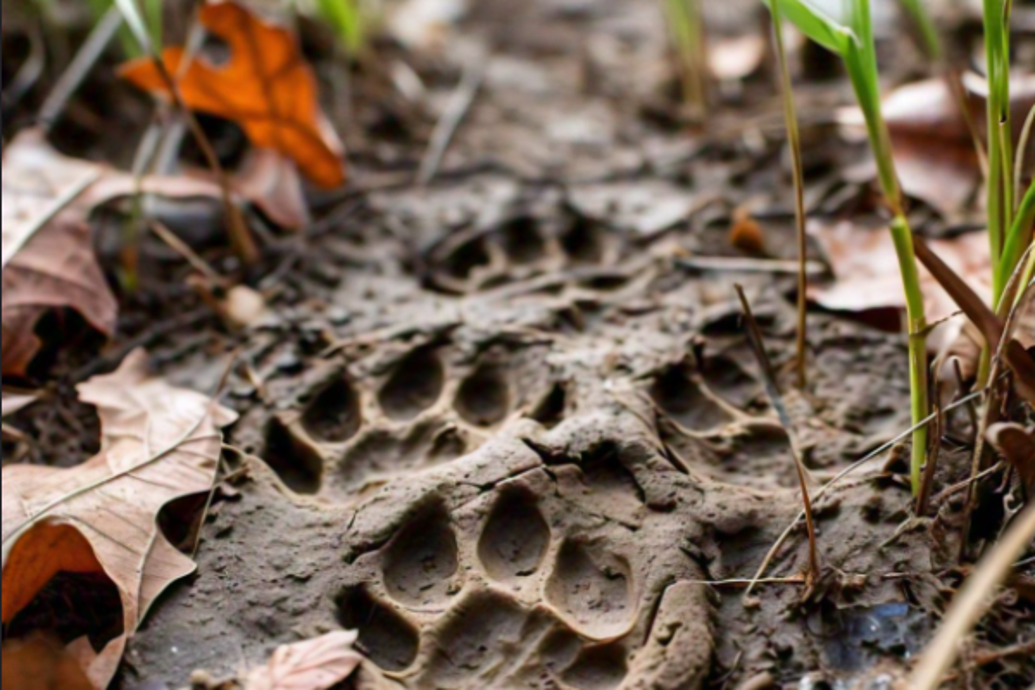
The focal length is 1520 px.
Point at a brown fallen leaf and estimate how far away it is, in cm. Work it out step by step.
Position in the image: (884, 276)
Opposite edges: (811, 285), (991, 276)
Span in the image = √((991 − 811)² + (285 − 276)²) = 180 px
Actual span ≈ 6.0 cm
Depth = focal length × actual span ÷ span in the image = 1520 × 6.0 ÷ 180 = 50.7 cm
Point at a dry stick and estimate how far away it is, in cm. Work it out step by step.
Position in the image: (789, 426)
Opposite edges: (737, 285), (816, 578)
Span in the image = √((816 − 737)² + (578 − 285)²) = 303 px
Actual span ≈ 9.4 cm
Depth = focal length × actual span ÷ span in the image = 1520 × 9.4 ÷ 303 = 47.2 cm
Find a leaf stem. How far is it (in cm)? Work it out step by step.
Position in the image: (913, 344)
Opposite edges: (903, 216), (920, 485)
Span in the image = √((920 − 903)² + (485 − 216)²) = 270 px
Actual span ≈ 7.2 cm
Depth = focal length × actual span ÷ span in the image = 1520 × 7.2 ÷ 270 = 40.5 cm
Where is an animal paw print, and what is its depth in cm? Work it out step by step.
Position in the image: (402, 416)
Opposite edges: (264, 457), (547, 371)
Span in the image = √((547 − 264)² + (457 − 371)²) = 296 px
Actual span ≈ 9.3 cm
Depth = focal length × actual span ÷ span in the image = 1520 × 9.3 ÷ 296 = 47.8 cm
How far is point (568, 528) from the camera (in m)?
0.429
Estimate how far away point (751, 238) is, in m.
0.542
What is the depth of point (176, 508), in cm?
44.3
